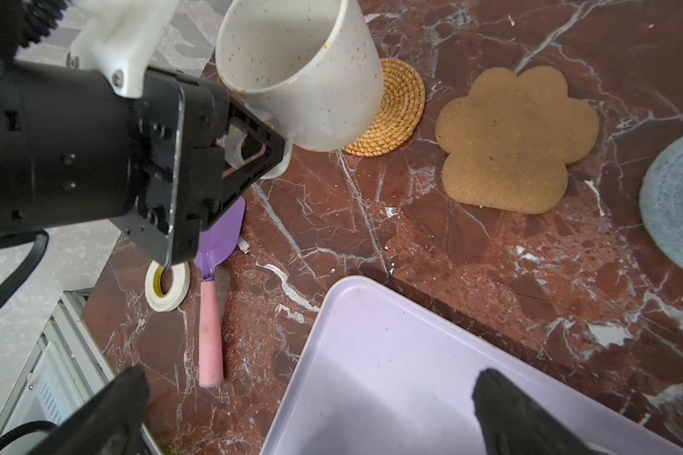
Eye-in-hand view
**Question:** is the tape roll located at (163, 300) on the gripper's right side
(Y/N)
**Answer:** N

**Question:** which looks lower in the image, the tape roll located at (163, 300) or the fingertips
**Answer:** The fingertips.

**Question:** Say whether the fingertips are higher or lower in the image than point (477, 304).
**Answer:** Lower.

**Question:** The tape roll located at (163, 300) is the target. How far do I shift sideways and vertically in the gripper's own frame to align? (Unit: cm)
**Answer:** 17.7 cm left, 21.6 cm down.

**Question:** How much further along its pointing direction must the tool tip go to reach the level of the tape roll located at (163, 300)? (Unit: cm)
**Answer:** About 26.0 cm.

